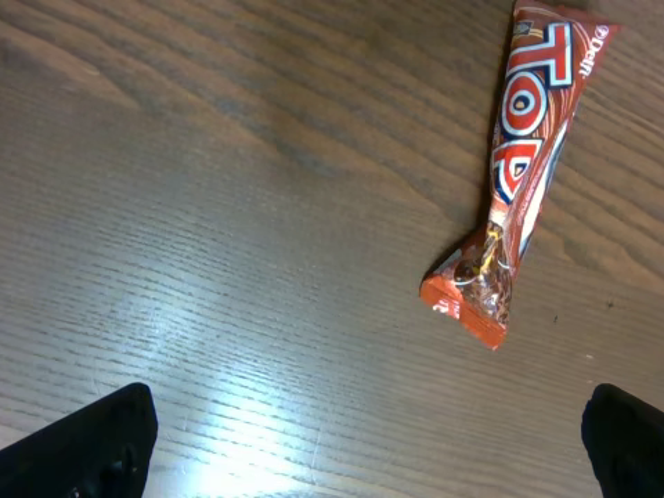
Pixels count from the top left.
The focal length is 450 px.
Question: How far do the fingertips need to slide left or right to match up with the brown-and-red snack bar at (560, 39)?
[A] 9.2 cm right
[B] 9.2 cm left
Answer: A

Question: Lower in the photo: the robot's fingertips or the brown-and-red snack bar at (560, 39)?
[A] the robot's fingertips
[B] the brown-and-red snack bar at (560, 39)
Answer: A

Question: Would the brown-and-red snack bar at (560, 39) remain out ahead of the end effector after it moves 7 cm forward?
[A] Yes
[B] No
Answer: A

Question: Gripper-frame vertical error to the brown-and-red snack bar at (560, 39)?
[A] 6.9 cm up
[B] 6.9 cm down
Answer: A

